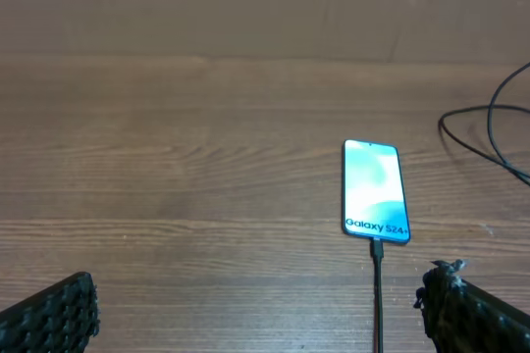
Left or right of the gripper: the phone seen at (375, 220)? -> Hmm, right.
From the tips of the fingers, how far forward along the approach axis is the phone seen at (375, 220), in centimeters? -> About 24 cm, forward only.
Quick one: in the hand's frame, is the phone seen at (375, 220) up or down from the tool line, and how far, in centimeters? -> Move 14 cm down.
